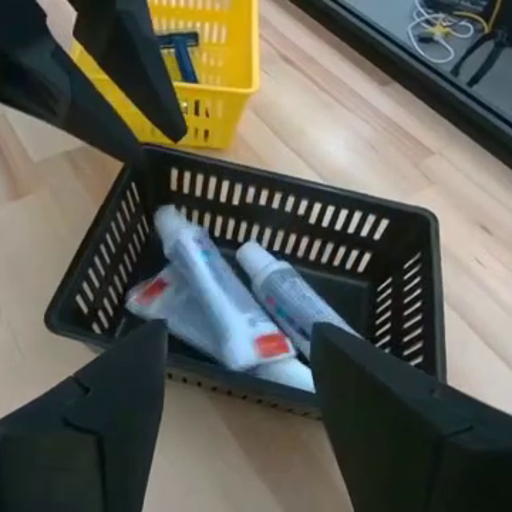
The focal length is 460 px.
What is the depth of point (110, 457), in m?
0.07
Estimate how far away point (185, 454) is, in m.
0.20
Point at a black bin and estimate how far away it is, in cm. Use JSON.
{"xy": [359, 241], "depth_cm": 24.3}
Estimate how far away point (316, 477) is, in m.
0.20
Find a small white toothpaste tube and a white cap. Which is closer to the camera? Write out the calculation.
Small white toothpaste tube: at (299, 310), depth ≈ 21.8 cm
White cap: at (255, 260), depth ≈ 24.3 cm
Comparison: 21.8 < 24.3
Answer: small white toothpaste tube
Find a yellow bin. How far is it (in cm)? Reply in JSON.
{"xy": [224, 20], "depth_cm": 37.1}
